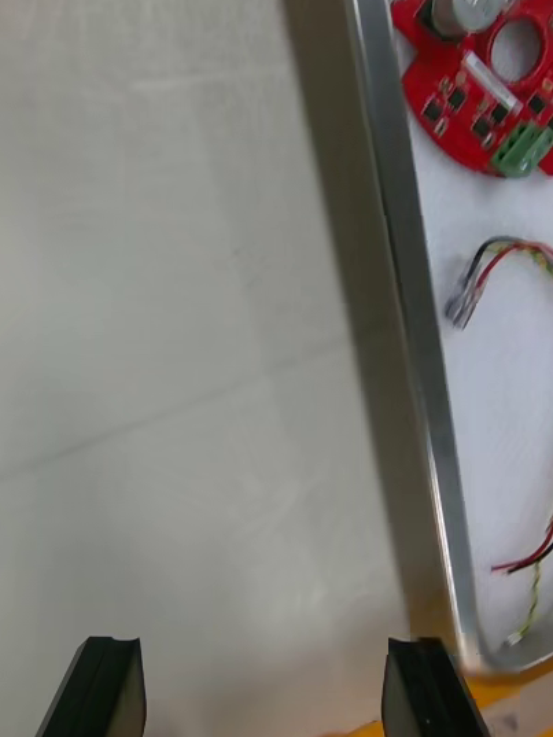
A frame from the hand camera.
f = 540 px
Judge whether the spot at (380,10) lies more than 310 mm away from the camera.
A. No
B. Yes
A
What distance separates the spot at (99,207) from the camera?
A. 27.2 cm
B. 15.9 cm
B
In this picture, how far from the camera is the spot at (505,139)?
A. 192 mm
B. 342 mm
A
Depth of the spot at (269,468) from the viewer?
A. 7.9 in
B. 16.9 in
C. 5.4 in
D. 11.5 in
A
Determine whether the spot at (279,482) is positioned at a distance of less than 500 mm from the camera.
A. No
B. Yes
B
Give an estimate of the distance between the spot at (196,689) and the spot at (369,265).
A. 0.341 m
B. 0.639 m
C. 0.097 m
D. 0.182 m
D
